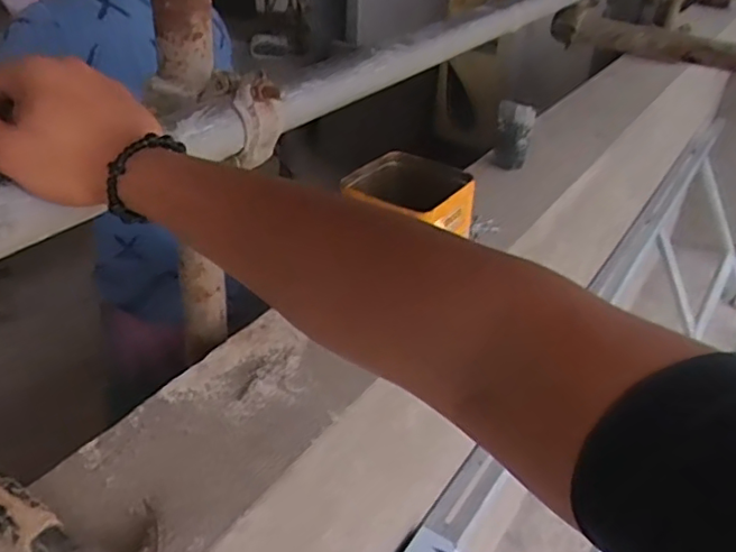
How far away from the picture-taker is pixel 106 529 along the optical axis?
0.498 meters

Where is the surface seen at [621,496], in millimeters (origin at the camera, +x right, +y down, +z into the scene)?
(96, 83, 246)

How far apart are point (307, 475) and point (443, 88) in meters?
2.372

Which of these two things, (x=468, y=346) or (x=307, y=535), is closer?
(x=468, y=346)

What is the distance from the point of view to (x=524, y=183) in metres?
0.985

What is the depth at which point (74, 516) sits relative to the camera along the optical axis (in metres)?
0.504

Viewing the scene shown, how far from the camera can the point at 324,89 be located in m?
0.612

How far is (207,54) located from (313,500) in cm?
42.1

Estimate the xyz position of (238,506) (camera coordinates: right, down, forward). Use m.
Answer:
(-0.102, 0.182, 0.513)

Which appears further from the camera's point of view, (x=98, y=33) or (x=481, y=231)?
(x=98, y=33)

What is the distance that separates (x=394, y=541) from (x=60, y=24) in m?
0.871

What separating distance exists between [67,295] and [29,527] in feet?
6.429

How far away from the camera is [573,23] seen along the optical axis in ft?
3.783

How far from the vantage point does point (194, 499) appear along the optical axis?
0.517 metres

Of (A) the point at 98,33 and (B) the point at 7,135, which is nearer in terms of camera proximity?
(B) the point at 7,135

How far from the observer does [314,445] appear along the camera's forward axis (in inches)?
22.44

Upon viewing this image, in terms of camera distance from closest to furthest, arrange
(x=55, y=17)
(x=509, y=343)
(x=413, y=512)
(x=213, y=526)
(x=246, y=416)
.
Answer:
(x=509, y=343) → (x=213, y=526) → (x=246, y=416) → (x=413, y=512) → (x=55, y=17)

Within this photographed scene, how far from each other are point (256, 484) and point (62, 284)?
1.991m

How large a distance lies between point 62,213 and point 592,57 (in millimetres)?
2119

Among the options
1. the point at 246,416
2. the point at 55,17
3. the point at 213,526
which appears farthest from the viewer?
the point at 55,17

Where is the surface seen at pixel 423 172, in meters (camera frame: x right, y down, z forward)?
(0.062, -0.116, 0.725)

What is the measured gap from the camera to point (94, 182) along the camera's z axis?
0.402m

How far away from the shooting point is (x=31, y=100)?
0.385m
